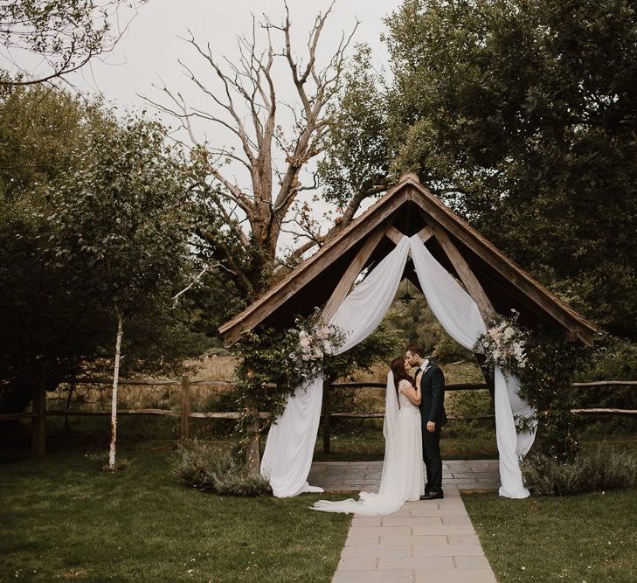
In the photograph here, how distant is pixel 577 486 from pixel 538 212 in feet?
20.5

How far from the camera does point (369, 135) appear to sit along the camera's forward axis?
19797mm

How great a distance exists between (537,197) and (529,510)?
7013 millimetres

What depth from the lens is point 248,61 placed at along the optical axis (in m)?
24.3

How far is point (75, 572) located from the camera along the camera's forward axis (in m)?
6.76

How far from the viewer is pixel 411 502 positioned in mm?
9734

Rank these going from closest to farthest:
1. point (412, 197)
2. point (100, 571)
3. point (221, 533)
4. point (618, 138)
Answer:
1. point (100, 571)
2. point (221, 533)
3. point (412, 197)
4. point (618, 138)

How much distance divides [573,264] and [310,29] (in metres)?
13.9

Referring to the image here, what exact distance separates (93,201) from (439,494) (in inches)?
271

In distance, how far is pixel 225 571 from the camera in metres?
6.70

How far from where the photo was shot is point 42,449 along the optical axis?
1420 cm

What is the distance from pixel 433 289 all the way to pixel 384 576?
15.4 feet

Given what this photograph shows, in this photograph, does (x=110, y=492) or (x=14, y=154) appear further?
(x=14, y=154)

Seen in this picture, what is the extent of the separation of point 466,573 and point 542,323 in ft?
15.8

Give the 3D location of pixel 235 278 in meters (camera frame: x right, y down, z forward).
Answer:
(-2.14, -0.34, 19.69)

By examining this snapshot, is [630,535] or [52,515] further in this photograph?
[52,515]

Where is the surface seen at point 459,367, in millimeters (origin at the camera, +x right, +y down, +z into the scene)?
(4092, 2211, 22172)

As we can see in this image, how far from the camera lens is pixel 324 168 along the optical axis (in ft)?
67.7

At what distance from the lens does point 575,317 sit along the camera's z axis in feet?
31.8

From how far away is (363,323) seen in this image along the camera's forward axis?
33.9ft

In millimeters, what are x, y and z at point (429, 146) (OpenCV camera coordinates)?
(2395, -3131, 16453)

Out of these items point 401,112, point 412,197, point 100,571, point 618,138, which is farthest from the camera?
point 401,112
